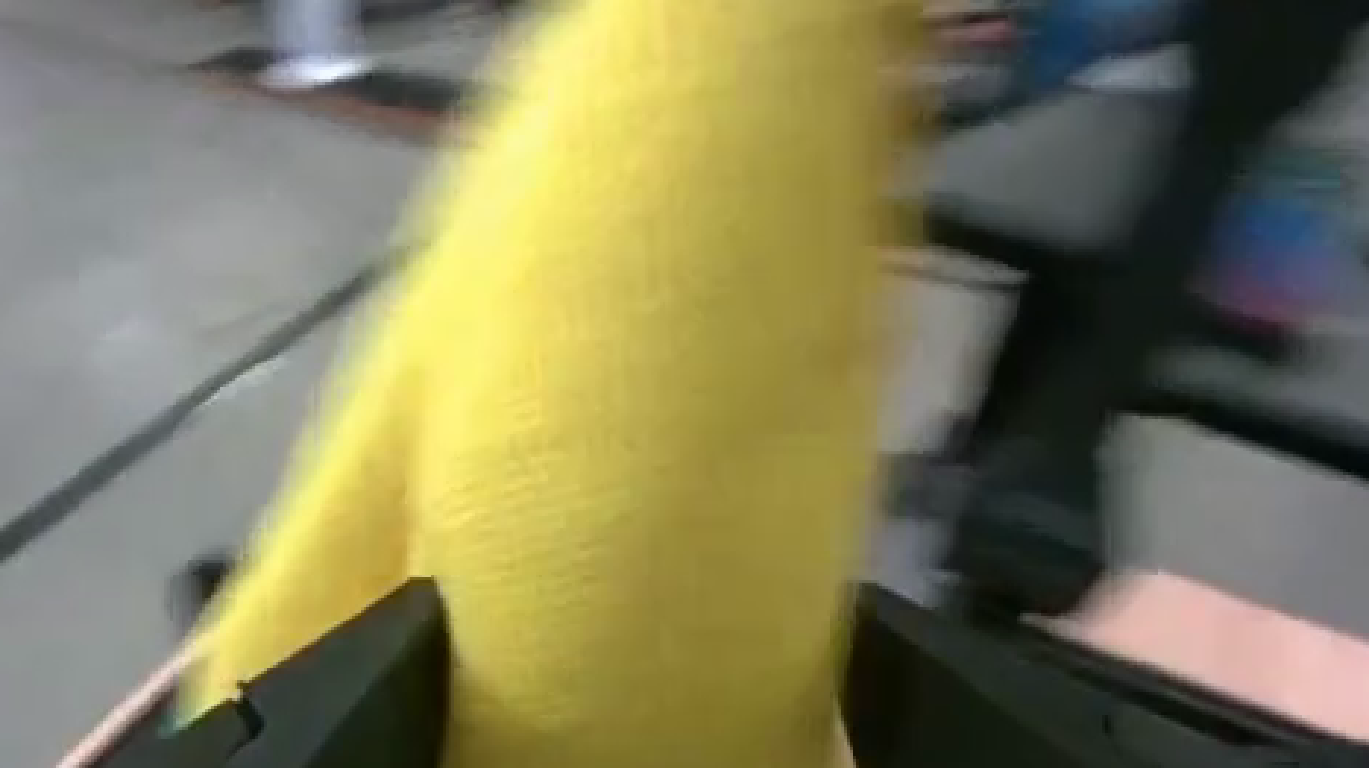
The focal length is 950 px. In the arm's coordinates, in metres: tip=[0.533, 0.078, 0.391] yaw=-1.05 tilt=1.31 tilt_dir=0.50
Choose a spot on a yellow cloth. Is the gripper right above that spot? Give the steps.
Yellow cloth: pixel (590, 449)
Where the gripper would land: (644, 619)
Offset right in the picture: about -0.008 m
Offset up in the picture: about -0.007 m (measured in the arm's xy plane; from this camera angle, the point appears above the landing spot)
Picture right, in the arm's axes = (cos(yaw), sin(yaw)) = (cos(-1.05), sin(-1.05)) = (0.498, -0.867)
Picture up, in the arm's axes = (-sin(yaw), cos(yaw)) = (0.867, 0.498)
Move = offset right * picture right + offset up * picture up = -0.008 * (0.498, -0.867) + (-0.007) * (0.867, 0.498) = (-0.010, 0.003) m
New position = tip + move = (0.533, 0.078) + (-0.010, 0.003) = (0.523, 0.081) m
Distance to move = sqrt((-0.010)^2 + 0.003^2) = 0.010 m
Lined up (within 0.02 m)? 0.010 < 0.02, so yes
